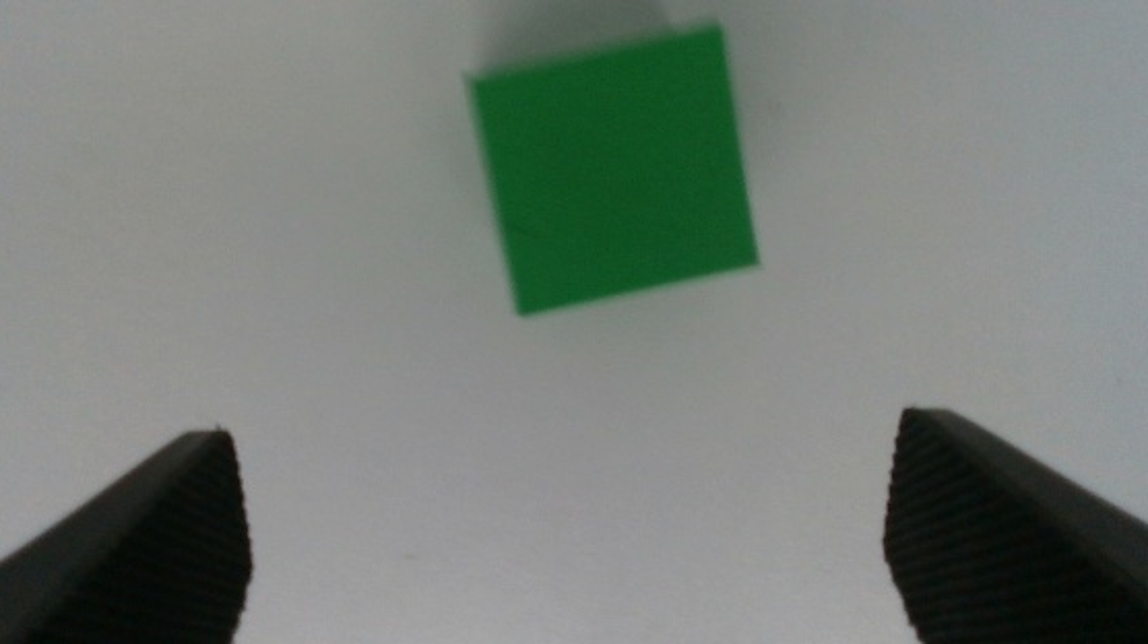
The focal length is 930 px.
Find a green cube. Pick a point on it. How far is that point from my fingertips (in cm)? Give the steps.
Where the fingertips would meet: at (578, 529), depth ≈ 11.9 cm
Green cube: at (616, 166), depth ≈ 17.3 cm
Forward = object depth - fingertip depth = 17.3 - 11.9 = 5.4 cm
Right of the fingertips ≈ 1.0 cm
Down from the fingertips ≈ -5.3 cm
Distance = sqrt(forward^2 + right^2 + down^2) = sqrt(5.4^2 + 1.0^2 + (-5.3)^2) = 7.6 cm
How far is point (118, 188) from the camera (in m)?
0.223
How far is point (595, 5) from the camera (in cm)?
21.6
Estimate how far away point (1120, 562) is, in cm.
7.9
